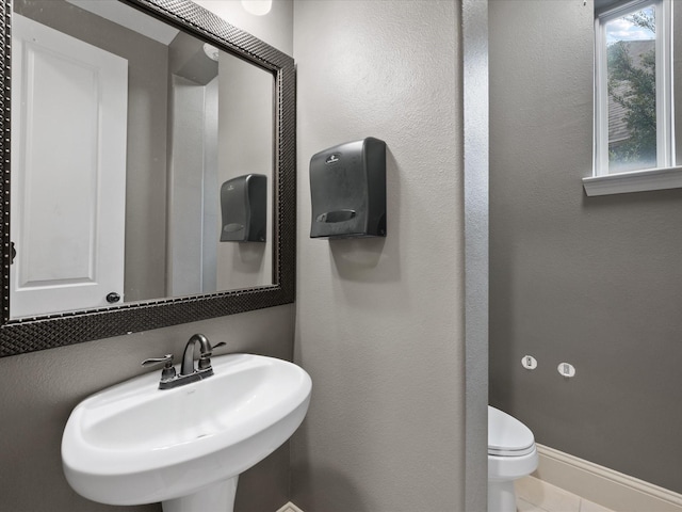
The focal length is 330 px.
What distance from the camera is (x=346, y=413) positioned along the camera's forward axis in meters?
1.23

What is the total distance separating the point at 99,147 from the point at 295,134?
701 mm

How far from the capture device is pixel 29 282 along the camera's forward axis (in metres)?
0.82

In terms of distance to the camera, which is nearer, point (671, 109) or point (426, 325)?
point (426, 325)

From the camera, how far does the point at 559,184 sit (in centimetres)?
167

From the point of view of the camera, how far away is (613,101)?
1.63 metres

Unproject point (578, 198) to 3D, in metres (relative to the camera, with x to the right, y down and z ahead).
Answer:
(1.17, -0.28, 1.62)

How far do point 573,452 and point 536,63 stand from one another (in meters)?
2.01

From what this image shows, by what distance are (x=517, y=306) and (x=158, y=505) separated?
5.88 ft

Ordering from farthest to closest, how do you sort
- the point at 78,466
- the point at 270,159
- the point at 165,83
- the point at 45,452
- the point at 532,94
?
the point at 532,94, the point at 270,159, the point at 165,83, the point at 45,452, the point at 78,466

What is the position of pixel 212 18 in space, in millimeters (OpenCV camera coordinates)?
(-442, -817, 1136)

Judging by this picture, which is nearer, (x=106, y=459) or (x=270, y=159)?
(x=106, y=459)

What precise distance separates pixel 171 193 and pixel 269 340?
661mm

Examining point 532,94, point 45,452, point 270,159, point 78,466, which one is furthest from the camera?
point 532,94

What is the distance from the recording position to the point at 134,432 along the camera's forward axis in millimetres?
846

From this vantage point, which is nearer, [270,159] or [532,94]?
[270,159]

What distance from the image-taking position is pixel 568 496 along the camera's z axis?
162 centimetres

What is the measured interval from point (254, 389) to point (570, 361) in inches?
60.9

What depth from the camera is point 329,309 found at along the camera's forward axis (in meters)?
1.28

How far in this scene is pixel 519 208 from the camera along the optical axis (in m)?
1.80

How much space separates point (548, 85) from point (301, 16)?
129 centimetres

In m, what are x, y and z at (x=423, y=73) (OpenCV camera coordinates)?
(0.25, -0.56, 1.02)

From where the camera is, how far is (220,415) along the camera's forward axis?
100cm
